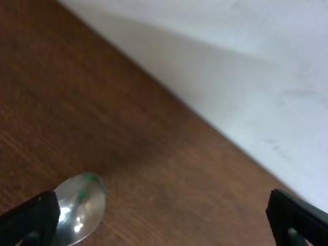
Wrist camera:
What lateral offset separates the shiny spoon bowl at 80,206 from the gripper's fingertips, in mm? left by 40
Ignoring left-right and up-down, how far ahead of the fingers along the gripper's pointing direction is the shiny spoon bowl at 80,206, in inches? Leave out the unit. 0.3
